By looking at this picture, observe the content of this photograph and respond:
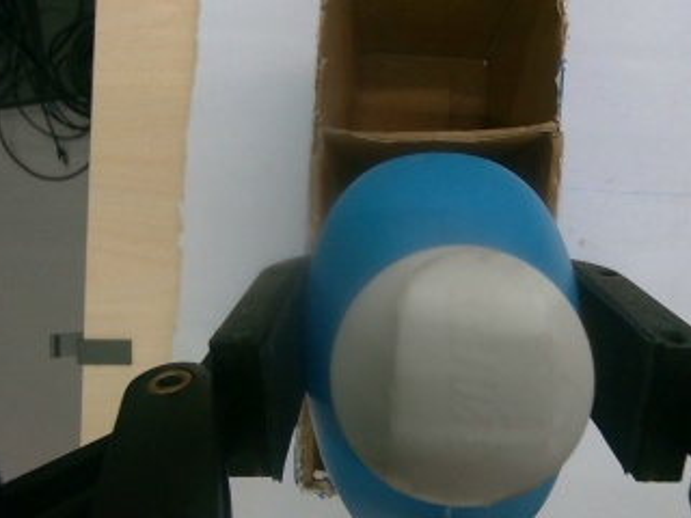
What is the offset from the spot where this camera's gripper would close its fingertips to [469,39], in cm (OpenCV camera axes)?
(6.3, -15.5, 19.5)

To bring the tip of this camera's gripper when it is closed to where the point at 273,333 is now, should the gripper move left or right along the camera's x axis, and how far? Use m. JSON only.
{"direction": "left", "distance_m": 0.032}

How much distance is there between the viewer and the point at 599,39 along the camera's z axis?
1.159 ft

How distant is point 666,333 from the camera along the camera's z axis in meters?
0.070

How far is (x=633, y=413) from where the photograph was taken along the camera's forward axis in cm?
7.3

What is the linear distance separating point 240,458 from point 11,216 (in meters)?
1.329

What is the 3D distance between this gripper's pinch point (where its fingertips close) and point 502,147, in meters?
0.105

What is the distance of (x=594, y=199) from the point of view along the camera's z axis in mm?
351

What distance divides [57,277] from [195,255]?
0.941 metres

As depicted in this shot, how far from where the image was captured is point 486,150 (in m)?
0.194

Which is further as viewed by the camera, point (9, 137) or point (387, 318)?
point (9, 137)

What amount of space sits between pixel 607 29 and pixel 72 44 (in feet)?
3.720

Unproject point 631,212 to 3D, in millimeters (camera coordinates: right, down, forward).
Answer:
(224, -37, 348)

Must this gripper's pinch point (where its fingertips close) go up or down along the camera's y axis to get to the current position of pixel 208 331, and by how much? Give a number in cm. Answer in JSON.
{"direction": "down", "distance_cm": 4.9}

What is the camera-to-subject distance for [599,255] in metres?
0.349

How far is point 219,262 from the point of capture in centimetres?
37.8

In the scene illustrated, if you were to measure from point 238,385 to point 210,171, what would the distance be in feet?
1.089

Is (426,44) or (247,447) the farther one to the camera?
(426,44)

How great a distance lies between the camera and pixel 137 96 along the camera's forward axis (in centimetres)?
39.4

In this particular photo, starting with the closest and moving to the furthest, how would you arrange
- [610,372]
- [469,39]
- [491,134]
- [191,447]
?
[191,447] < [610,372] < [491,134] < [469,39]

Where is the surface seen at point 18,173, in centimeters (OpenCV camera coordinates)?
(-75.9, -19.9, 116.1)

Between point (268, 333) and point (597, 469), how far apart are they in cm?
37.2

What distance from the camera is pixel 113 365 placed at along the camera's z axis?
39.6 centimetres

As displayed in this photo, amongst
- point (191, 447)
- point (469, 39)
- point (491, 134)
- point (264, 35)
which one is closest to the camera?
point (191, 447)

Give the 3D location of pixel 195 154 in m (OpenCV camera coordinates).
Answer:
(-0.118, -0.083, 0.383)

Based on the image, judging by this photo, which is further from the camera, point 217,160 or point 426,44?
point 217,160

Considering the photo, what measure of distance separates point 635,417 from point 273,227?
12.66 inches
